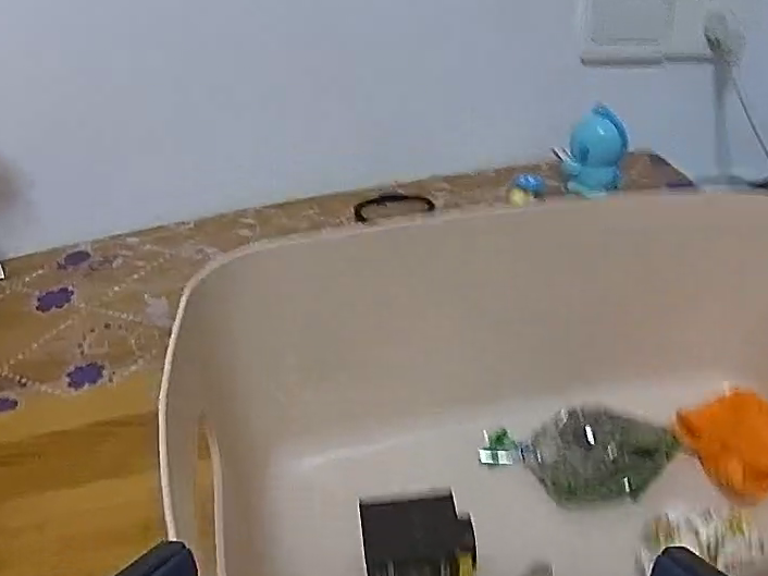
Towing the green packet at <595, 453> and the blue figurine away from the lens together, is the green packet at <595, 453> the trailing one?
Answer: yes
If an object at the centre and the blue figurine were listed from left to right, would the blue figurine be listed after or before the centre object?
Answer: after
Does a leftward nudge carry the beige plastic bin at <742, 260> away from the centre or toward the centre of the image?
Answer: toward the centre
